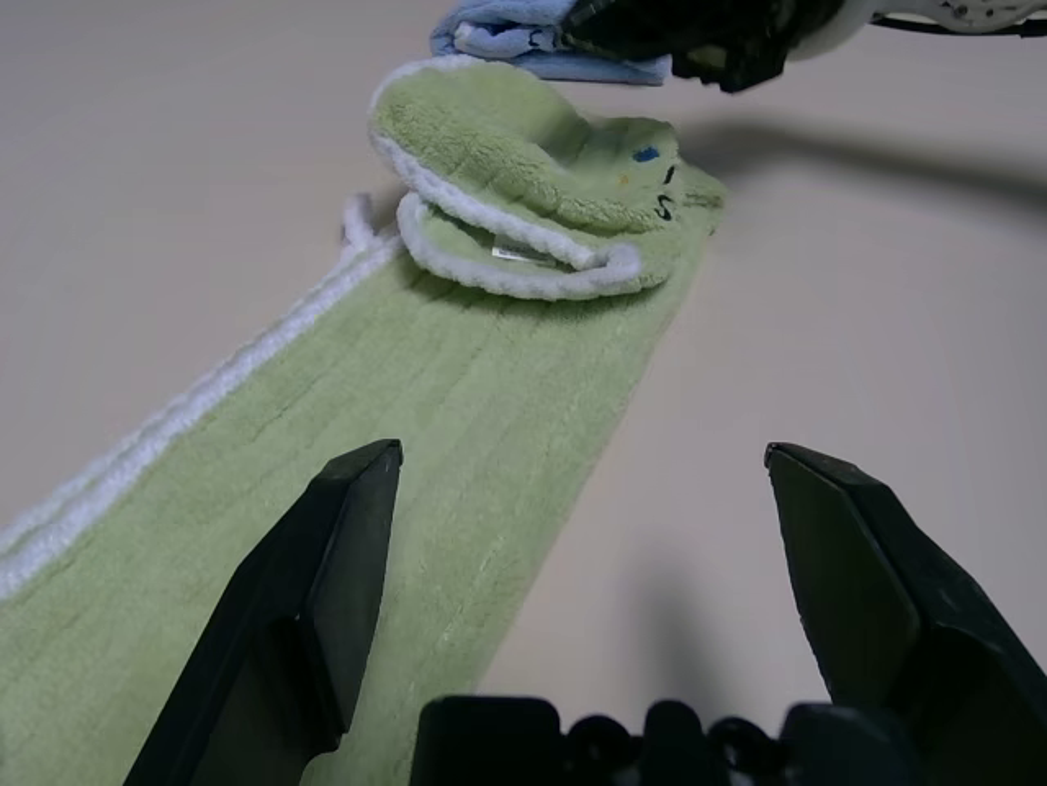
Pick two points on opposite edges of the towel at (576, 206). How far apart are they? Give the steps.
Real span ≈ 15.0 cm
Edges: (372, 134), (699, 250)
Apparent span = √((699 - 372)² + (250 - 134)²) = 347 px
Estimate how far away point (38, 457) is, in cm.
20.1
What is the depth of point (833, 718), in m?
0.063
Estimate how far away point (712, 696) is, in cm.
15.7
